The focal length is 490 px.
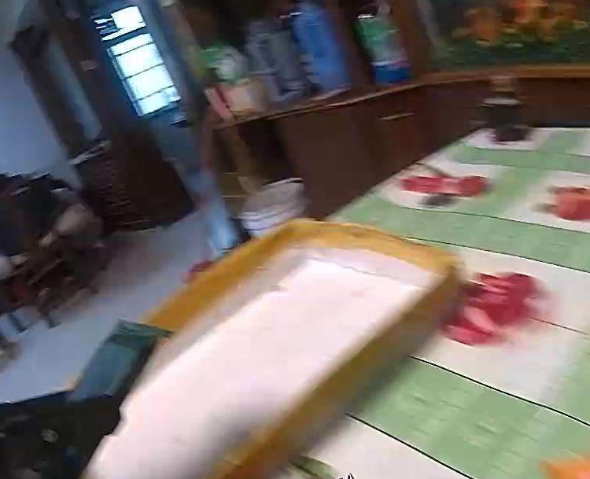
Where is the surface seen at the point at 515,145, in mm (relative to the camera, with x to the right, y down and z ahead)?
(288, -141, 596)

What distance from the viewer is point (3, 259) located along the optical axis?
2883mm

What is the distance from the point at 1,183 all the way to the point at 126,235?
1.557 meters

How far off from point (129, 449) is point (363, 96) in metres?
1.436

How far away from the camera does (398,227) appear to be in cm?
47.8

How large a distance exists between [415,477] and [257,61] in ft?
5.864

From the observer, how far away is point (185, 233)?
357.9 centimetres

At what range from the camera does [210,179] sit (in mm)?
2643

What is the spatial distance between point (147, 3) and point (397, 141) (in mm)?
1507

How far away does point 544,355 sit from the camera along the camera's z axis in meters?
0.254

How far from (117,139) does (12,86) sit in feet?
6.451

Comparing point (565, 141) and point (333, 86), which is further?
point (333, 86)

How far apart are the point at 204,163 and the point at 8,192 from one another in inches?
54.96

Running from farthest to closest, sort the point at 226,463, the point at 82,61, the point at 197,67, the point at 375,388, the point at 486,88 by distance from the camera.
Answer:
the point at 82,61
the point at 197,67
the point at 486,88
the point at 375,388
the point at 226,463

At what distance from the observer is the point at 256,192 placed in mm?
2333

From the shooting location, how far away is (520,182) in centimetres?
48.6

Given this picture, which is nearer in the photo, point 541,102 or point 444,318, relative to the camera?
point 444,318

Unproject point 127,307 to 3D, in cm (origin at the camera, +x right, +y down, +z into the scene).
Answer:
(-98.4, 37.2, 272.5)

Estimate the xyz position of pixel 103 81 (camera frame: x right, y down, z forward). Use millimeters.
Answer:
(-1498, -1365, 3592)

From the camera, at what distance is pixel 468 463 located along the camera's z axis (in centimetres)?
20.8

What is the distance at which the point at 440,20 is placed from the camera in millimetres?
1411

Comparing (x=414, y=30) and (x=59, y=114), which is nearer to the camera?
(x=414, y=30)

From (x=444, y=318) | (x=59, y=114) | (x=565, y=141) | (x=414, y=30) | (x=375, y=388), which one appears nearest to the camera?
(x=375, y=388)
